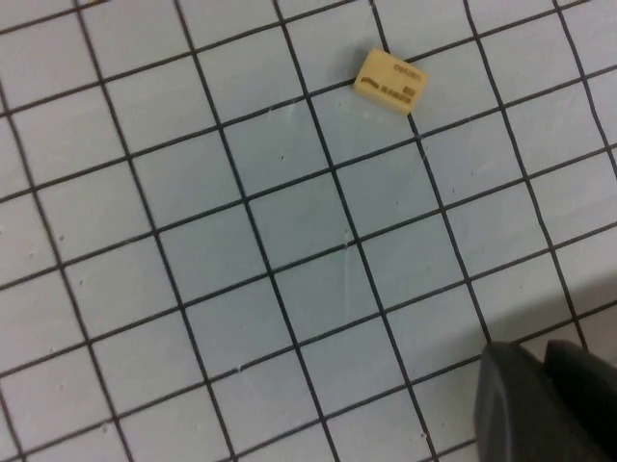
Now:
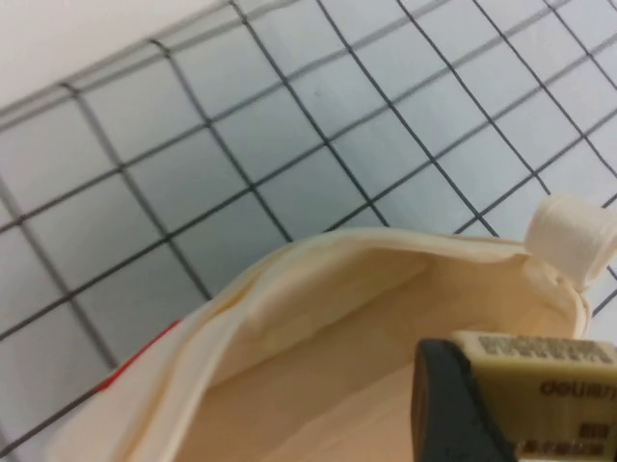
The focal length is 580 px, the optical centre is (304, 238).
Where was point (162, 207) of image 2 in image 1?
out of view
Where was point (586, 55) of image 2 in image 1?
out of view
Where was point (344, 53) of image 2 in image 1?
out of view
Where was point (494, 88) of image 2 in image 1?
out of view
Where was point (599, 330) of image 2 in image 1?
out of view
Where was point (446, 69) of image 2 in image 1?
out of view
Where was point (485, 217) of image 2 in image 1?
out of view
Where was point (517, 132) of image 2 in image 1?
out of view
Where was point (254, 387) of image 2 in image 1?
out of view
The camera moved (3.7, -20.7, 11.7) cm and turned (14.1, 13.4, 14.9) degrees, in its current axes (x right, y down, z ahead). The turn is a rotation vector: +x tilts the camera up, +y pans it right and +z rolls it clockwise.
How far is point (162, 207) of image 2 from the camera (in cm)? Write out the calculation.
Same point in image 1: out of view, so can't triangulate
Estimated depth ≈ 29.7 cm
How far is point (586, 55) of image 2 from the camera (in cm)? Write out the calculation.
Same point in image 1: out of view, so can't triangulate
Estimated depth ≈ 41.6 cm
